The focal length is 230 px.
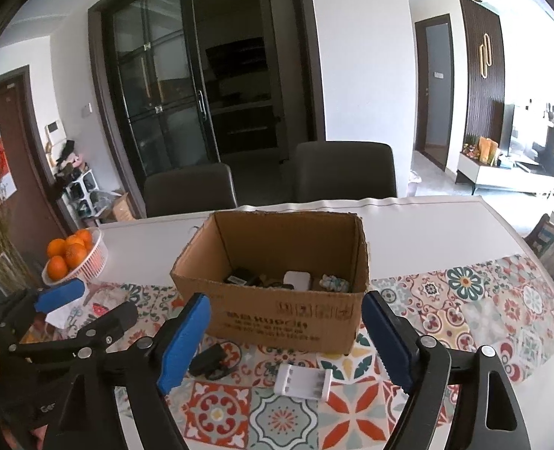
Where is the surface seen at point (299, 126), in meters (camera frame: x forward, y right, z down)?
(1.513, 0.152, -0.687)

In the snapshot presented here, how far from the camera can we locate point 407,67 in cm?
100.8

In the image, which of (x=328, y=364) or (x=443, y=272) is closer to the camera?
(x=328, y=364)

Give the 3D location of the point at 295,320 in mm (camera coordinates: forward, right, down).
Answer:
(252, 21, 110)

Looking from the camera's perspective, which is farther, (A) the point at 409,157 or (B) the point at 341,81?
(A) the point at 409,157

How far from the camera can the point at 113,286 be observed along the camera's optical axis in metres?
0.47

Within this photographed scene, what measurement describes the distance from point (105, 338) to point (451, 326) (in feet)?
1.48

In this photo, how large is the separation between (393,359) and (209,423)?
304 mm

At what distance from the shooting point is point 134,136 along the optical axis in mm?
1469

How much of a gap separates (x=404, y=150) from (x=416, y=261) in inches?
48.25

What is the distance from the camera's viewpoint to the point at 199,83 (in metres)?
1.24

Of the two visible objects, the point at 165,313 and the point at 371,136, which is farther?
the point at 371,136

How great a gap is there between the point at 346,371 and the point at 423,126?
3847 mm

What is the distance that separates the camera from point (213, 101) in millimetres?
2977

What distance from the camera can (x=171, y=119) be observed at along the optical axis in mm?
1411

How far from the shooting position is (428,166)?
8.436ft

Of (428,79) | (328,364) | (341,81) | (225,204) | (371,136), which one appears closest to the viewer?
(328,364)

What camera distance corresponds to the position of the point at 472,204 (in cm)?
54.9

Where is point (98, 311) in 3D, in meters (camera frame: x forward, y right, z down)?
(0.350, -0.371, 0.173)

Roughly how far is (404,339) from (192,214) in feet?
2.31

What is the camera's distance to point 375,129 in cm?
128.3

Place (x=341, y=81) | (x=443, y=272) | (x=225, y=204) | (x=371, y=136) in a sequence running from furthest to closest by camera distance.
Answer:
(x=371, y=136), (x=341, y=81), (x=225, y=204), (x=443, y=272)

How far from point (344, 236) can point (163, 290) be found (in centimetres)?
39.0
